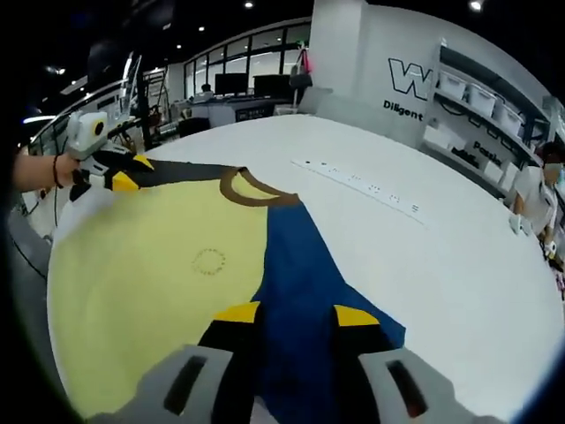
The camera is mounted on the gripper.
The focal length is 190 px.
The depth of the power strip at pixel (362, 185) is twelve inches.
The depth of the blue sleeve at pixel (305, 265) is seven inches.
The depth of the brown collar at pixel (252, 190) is eleven inches.
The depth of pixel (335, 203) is ten inches.
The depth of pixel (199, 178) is eleven inches.
